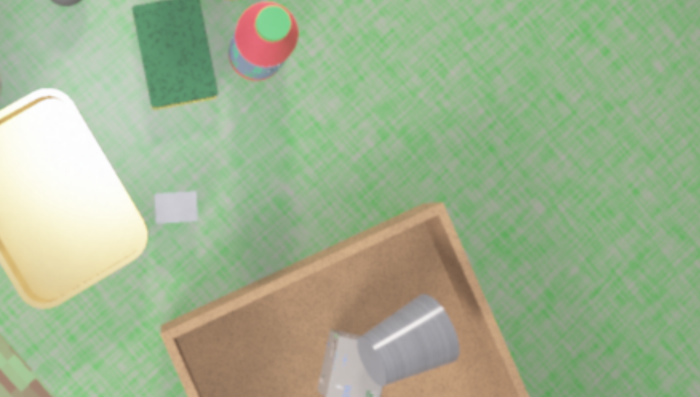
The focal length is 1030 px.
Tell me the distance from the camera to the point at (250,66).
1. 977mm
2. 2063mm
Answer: 1
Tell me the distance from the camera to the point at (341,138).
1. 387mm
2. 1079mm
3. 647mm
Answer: 2
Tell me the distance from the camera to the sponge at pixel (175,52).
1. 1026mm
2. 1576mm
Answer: 1
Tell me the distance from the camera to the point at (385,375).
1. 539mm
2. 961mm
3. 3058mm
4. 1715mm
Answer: 2
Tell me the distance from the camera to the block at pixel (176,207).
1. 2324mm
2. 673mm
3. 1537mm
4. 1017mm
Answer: 4
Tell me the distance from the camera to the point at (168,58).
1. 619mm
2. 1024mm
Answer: 2
